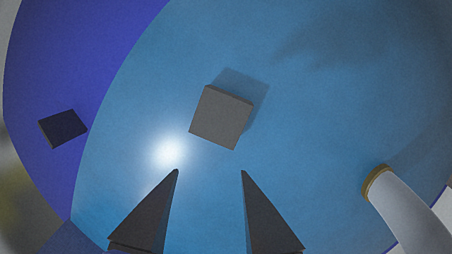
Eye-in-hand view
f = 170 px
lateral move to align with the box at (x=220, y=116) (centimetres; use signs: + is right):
+0.7
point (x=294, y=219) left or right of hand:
right
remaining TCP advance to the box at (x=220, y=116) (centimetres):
9.2
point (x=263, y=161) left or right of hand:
right
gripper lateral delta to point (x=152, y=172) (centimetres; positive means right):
-12.0
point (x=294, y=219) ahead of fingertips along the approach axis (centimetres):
6.7
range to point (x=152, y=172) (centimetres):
28.0
